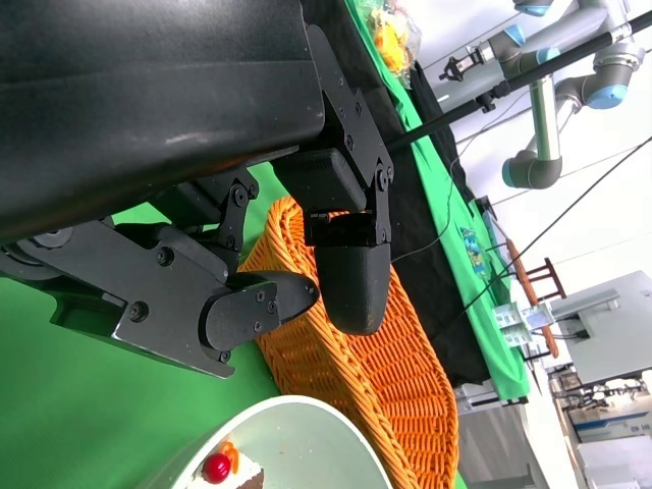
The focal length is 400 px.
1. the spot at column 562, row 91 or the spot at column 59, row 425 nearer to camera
The spot at column 59, row 425.
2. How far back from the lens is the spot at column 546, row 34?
1.42 metres.
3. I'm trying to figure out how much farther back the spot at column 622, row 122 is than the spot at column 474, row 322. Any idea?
0.68 metres.
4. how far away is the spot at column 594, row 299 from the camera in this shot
1.45 metres.
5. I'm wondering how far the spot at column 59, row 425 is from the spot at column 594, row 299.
1.67 metres.
